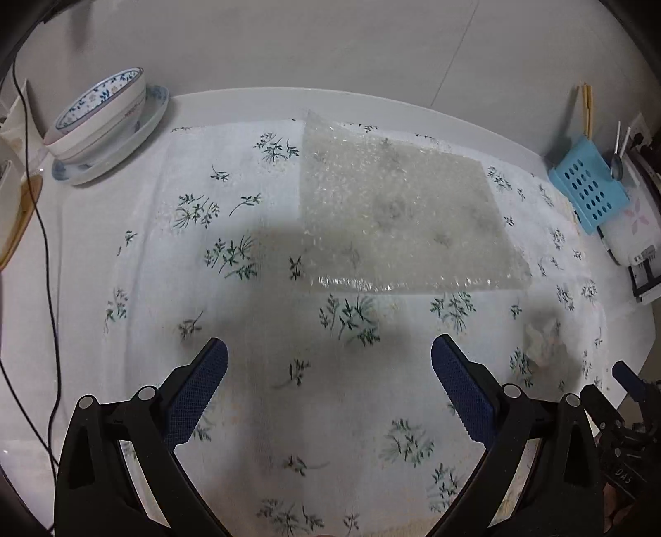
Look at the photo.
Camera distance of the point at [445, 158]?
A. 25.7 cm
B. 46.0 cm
A. 25.7 cm
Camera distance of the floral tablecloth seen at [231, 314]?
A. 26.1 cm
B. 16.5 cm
B. 16.5 cm
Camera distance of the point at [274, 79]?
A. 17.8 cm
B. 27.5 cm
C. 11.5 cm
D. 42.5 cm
B. 27.5 cm
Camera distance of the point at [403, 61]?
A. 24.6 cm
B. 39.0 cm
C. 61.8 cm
A. 24.6 cm
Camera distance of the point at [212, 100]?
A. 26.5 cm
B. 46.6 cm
A. 26.5 cm
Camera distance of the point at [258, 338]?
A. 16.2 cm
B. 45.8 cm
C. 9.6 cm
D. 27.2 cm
A. 16.2 cm
